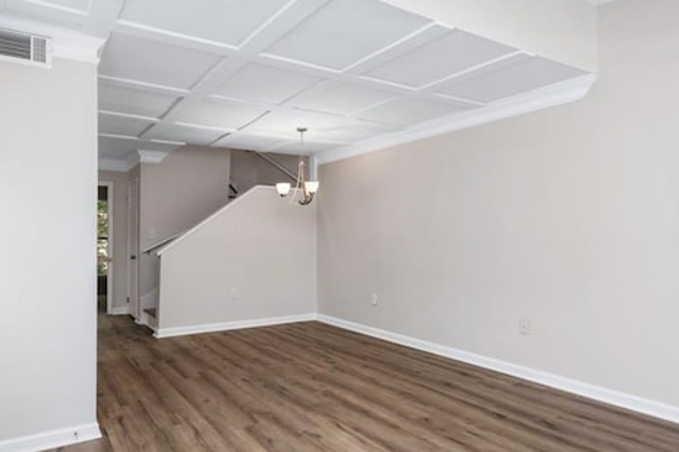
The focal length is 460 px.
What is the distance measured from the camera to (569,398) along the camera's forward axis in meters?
3.78

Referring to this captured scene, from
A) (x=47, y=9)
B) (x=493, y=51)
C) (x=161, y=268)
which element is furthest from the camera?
(x=161, y=268)

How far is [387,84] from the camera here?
3898mm

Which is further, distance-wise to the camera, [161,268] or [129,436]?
[161,268]

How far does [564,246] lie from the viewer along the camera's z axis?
13.4ft

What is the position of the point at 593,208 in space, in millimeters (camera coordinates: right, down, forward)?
(2061, -132, 3899)

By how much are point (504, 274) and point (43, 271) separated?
152 inches

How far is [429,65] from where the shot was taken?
351cm

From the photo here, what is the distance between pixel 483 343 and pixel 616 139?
7.15 feet

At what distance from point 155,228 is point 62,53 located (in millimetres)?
4513

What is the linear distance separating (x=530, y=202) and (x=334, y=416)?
2612 mm

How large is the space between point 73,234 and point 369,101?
2.79 meters

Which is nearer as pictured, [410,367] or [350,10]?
[350,10]

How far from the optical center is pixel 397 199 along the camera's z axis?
575 centimetres

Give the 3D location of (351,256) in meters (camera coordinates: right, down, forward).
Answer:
(0.16, 0.45, 6.51)

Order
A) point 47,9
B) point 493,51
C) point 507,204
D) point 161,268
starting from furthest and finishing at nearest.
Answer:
1. point 161,268
2. point 507,204
3. point 493,51
4. point 47,9

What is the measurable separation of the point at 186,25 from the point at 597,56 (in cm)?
316

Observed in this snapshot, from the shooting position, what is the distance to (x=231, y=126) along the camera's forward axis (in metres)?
5.31

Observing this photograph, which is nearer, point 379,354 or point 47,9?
point 47,9

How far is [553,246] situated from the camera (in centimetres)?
415

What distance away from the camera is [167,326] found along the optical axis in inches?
230

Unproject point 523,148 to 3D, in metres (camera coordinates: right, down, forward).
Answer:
(1.69, -0.71, 4.42)

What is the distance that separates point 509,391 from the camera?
12.9ft
